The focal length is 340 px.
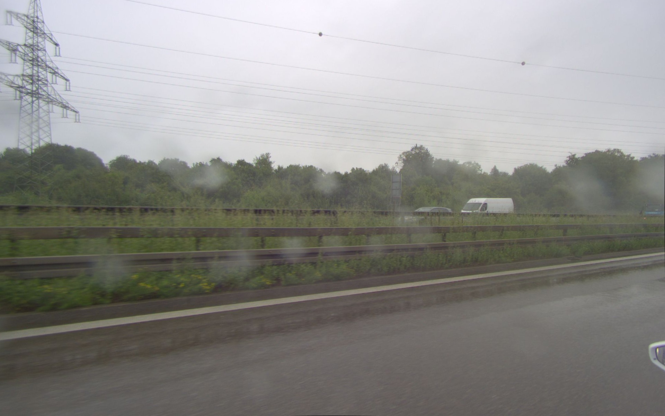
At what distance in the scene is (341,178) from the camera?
6048 cm

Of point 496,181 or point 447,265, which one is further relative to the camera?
point 496,181

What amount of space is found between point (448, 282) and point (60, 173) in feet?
243

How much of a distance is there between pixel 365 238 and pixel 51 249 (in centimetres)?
589

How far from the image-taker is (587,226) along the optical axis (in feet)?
45.1

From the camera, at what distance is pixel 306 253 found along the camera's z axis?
7180 mm

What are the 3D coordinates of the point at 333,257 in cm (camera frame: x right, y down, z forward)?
(-3, 97, 742)

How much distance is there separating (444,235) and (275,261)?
5140mm

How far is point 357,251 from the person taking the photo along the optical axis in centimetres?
769

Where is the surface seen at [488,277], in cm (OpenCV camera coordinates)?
(453, 191, 1006)

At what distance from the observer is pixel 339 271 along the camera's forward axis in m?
7.22

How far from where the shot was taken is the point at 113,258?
542cm

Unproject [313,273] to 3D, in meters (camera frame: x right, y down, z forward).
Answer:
(-0.43, 1.21, 6.88)

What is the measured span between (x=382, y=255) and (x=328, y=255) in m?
1.44

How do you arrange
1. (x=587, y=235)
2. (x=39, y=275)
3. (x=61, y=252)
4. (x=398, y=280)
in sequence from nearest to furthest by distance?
(x=39, y=275) → (x=61, y=252) → (x=398, y=280) → (x=587, y=235)

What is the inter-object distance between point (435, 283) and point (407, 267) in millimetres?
1133

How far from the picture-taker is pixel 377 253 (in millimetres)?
7945

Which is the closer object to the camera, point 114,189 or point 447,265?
point 447,265

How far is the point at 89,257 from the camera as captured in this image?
5.25 meters

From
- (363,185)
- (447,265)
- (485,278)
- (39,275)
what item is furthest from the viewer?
(363,185)

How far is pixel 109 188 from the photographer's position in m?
25.3

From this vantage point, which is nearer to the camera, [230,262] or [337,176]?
[230,262]

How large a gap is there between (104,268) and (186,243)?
49.8 inches
